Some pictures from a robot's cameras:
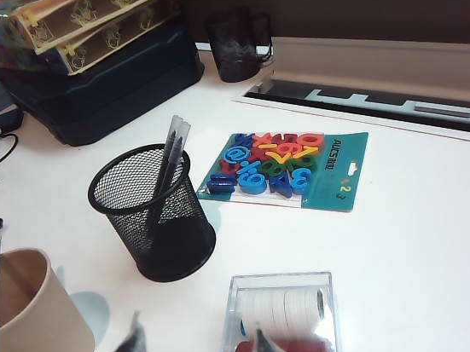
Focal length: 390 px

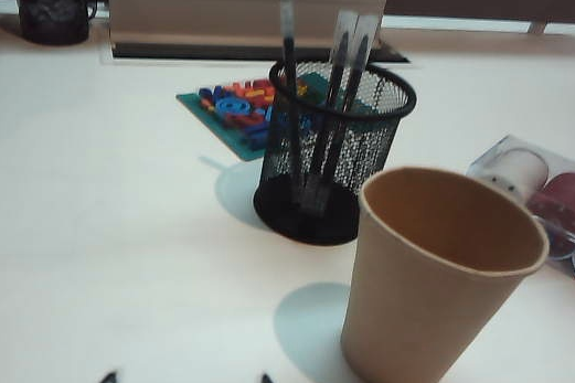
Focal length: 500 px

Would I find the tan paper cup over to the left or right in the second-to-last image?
left
